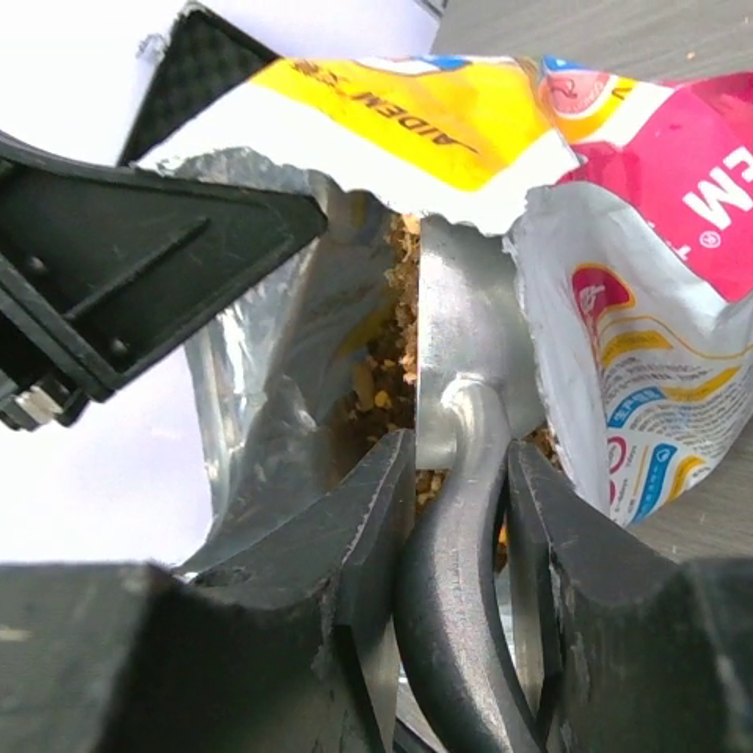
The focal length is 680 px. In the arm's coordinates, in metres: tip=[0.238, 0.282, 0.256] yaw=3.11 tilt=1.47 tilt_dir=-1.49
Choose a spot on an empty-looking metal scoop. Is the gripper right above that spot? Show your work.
Empty-looking metal scoop: pixel (466, 336)
Where the gripper would land: (455, 455)
Gap right in the picture ≈ 0.005 m
Gap up in the picture ≈ 0.028 m
Picture right, in the arm's axes = (cos(yaw), sin(yaw)) = (cos(3.11), sin(3.11)) = (-1.000, 0.032)
Picture up, in the arm's axes = (-sin(yaw), cos(yaw)) = (-0.032, -1.000)
Move = gap right × picture right + gap up × picture up = 0.005 × (-1.000, 0.032) + 0.028 × (-0.032, -1.000) = (-0.006, -0.028) m
New position = tip + move = (0.238, 0.282) + (-0.006, -0.028) = (0.232, 0.254) m
Distance to move = √((-0.006)² + (-0.028)²) = 0.029 m
Lined up (within 0.02 m)? 0.029 ≥ 0.02, so no
